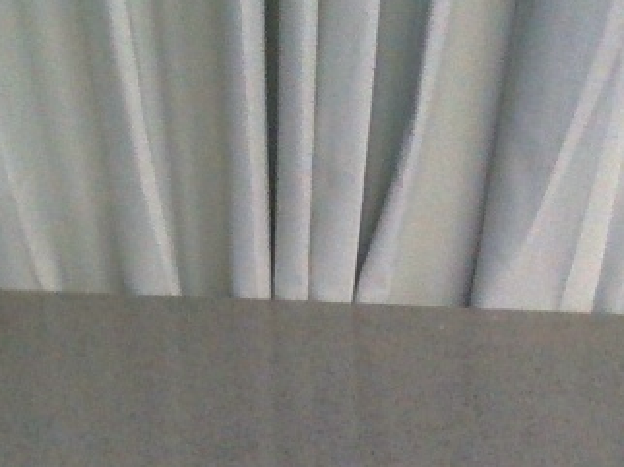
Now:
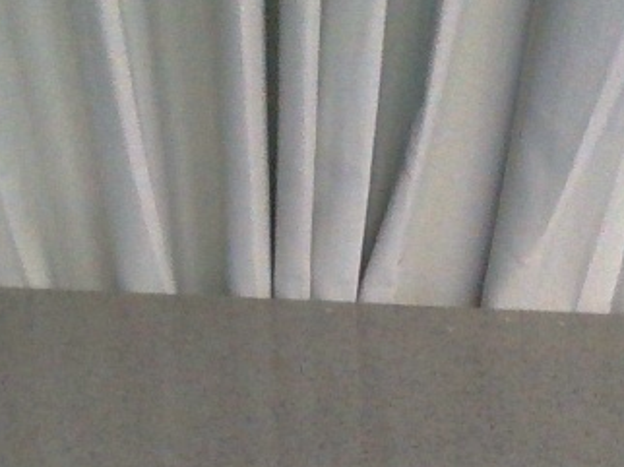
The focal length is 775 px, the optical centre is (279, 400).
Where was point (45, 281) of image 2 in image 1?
[57, 285]
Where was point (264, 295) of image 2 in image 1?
[265, 297]
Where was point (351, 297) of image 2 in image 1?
[347, 298]
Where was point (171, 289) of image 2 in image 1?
[177, 292]
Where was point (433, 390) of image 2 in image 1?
[424, 382]
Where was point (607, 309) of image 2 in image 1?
[588, 308]
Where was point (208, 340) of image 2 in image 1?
[212, 337]
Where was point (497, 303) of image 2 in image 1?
[484, 303]
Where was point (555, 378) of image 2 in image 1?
[538, 371]
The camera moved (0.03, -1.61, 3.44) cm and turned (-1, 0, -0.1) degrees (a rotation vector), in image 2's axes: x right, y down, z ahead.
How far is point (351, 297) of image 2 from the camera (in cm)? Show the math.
Same point in image 1: (347, 298)
Lens distortion: small
With the camera's turn undone = (347, 298) rotated by (1, 0, 0.1) degrees = (347, 284)
Parallax in y = 284 − 297 = -13 px
Pixels from centre = 284 − 400 = -116 px
Depth = (focal length × move down − pixels from centre × move ahead) ÷ parallax = (775 × (-1.61) − (-116) × 3.44) ÷ (-13) = (-1247.75 − (-399.04)) ÷ (-13) = -848.71 ÷ (-13) = 65.3 cm
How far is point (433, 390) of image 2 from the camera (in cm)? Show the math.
Same point in image 1: (424, 382)
Lens distortion: small
With the camera's turn undone = (424, 382) rotated by (1, 0, 0.1) degrees = (424, 369)
Parallax in y = 369 − 390 = -21 px
Pixels from centre = 369 − 400 = -31 px
Depth = (focal length × move down − pixels from centre × move ahead) ÷ parallax = (775 × (-1.61) − (-31) × 3.44) ÷ (-21) = (-1247.75 − (-106.64)) ÷ (-21) = -1141.11 ÷ (-21) = 54.3 cm
